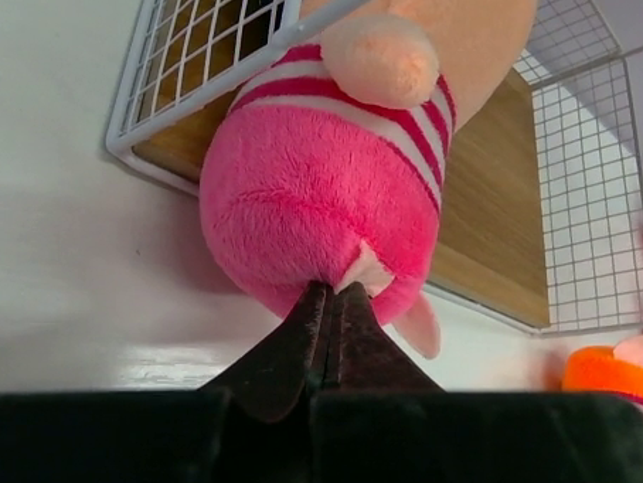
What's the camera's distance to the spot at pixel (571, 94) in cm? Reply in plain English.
About 52.8 cm.
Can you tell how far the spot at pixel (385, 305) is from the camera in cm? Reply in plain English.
Around 14.5 cm.
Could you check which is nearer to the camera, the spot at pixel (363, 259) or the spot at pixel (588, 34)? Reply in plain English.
Going with the spot at pixel (363, 259).
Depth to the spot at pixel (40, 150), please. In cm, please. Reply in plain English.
Close to 15.9 cm.
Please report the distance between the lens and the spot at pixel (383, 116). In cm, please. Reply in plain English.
Somewhere near 14.0 cm.
